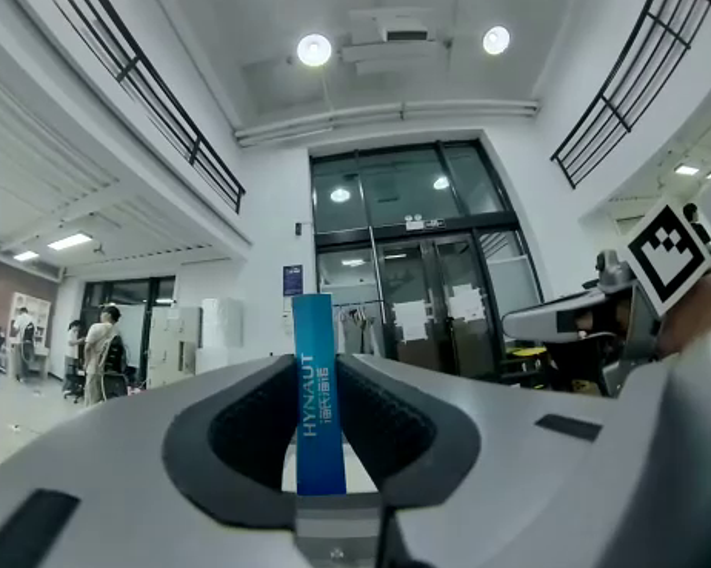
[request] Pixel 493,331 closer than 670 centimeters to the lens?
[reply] yes
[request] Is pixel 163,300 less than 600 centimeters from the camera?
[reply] yes
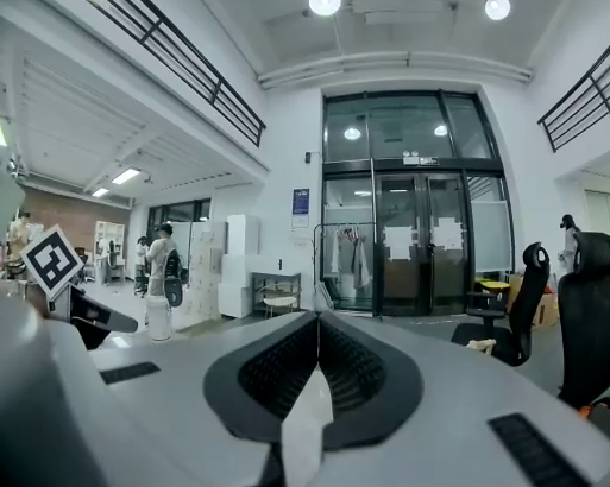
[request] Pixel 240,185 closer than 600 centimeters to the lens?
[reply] yes
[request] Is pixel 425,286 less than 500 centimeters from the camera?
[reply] yes
